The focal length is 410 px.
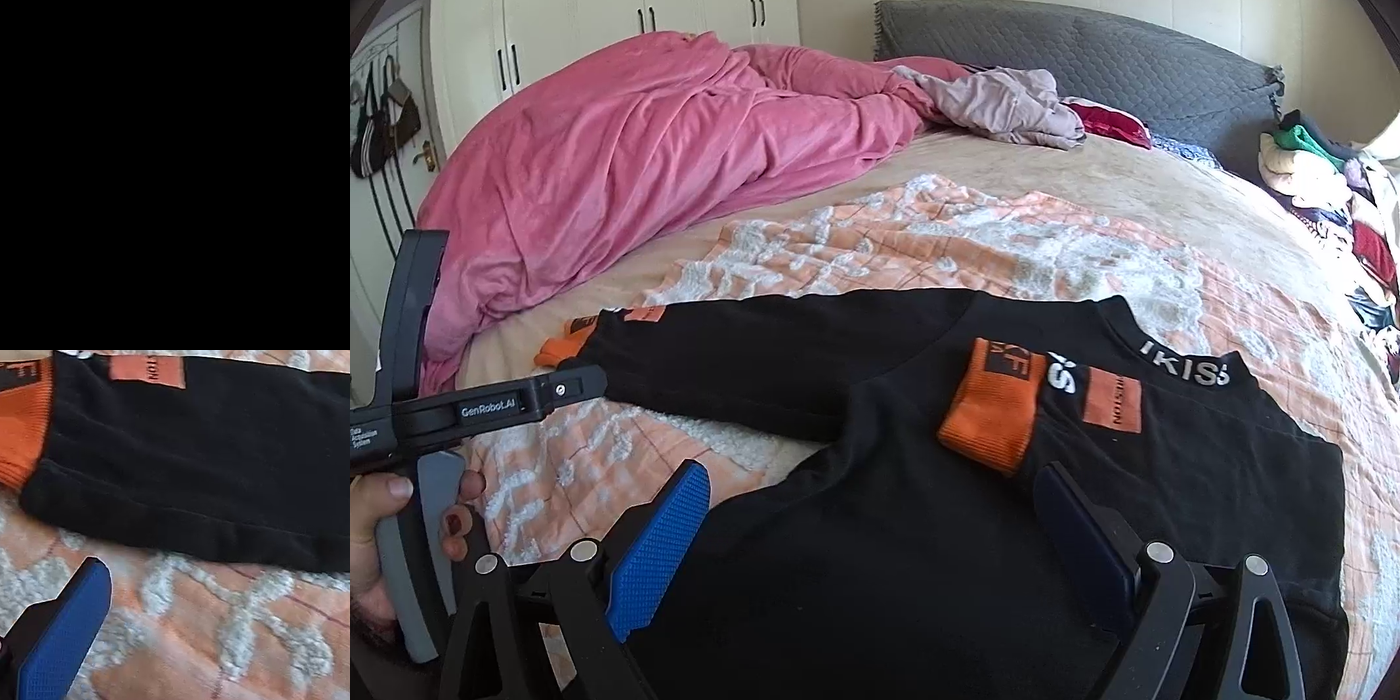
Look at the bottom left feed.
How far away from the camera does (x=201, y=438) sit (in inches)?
7.64

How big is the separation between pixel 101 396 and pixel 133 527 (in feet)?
0.246

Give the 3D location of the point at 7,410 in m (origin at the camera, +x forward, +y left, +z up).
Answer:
(0.184, 0.083, 0.051)

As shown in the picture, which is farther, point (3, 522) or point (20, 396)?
point (20, 396)

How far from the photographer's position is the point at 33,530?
0.526 ft

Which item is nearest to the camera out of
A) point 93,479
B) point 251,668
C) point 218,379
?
point 251,668

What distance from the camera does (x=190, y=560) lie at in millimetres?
164

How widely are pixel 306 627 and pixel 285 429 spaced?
105mm

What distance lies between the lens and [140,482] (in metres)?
0.172

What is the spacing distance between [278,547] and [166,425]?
0.079 m

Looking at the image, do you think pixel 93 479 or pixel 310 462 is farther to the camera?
pixel 310 462

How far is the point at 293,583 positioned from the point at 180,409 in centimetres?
10.2

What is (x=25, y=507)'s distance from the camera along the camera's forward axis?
0.519 ft

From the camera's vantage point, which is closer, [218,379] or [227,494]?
[227,494]

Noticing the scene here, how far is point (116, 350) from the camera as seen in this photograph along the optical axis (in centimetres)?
22.9

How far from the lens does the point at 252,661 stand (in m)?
0.146

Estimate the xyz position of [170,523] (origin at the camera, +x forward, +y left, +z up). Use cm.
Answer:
(16.4, 0.2, 0.1)

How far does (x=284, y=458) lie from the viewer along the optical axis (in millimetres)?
195

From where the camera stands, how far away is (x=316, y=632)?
0.152 m

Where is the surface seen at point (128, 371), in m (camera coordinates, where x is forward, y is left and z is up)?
(0.212, 0.027, 0.081)

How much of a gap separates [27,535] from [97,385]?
8.6 cm

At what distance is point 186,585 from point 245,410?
0.103m

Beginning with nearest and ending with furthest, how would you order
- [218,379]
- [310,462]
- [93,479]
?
[93,479]
[310,462]
[218,379]
